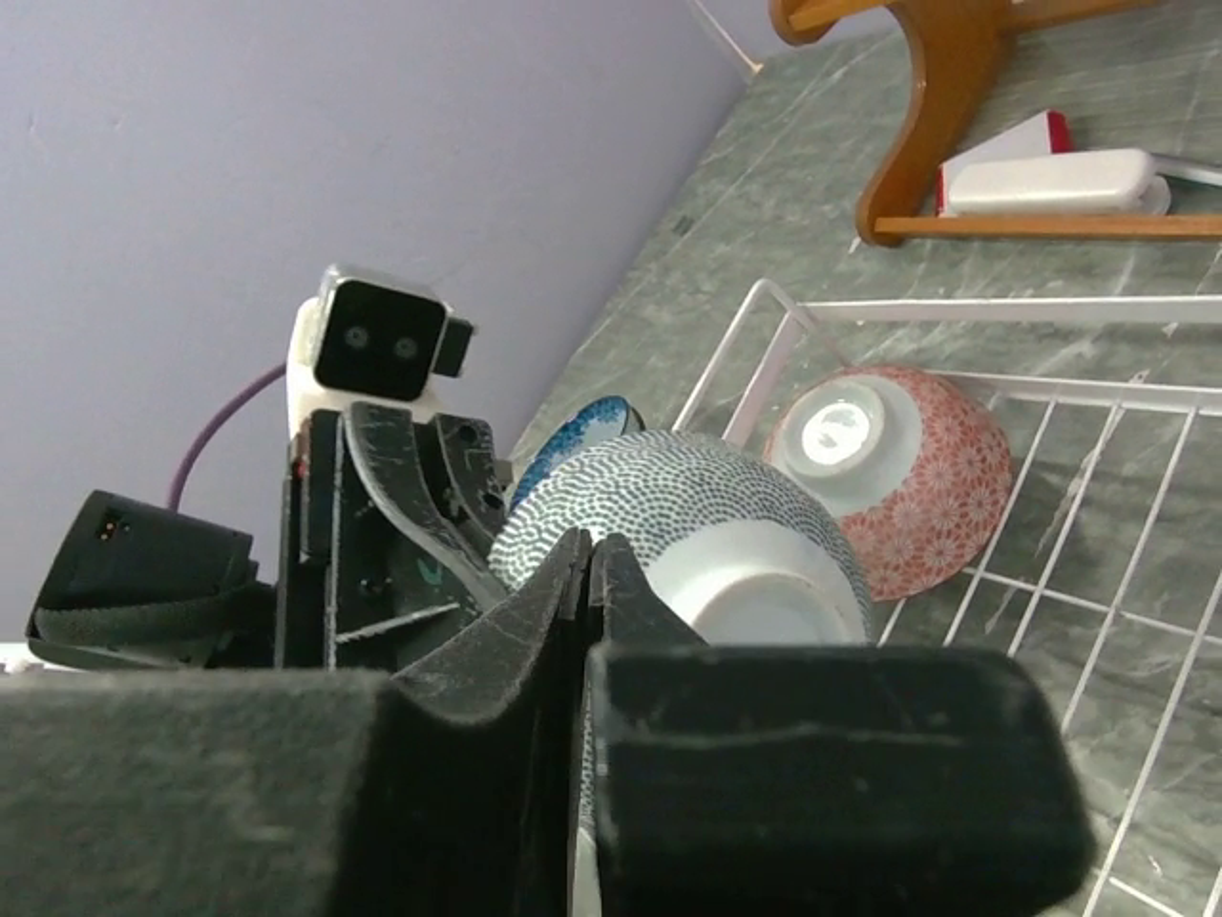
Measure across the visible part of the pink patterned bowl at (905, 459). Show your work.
Physical span ≈ 9.6 cm
Opposite edges: (833, 377), (971, 557)
Apparent span = sqrt((971 - 833)^2 + (557 - 377)^2) = 227 px
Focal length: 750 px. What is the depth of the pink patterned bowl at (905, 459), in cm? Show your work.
Distance from the camera = focal length * physical span / apparent span = 750 * 9.6 / 227 = 31.7 cm
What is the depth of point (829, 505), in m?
0.32
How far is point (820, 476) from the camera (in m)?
0.32
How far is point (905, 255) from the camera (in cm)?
49.4
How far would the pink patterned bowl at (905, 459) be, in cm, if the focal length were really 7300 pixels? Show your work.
Distance from the camera = focal length * physical span / apparent span = 7300 * 9.6 / 227 = 308.7 cm
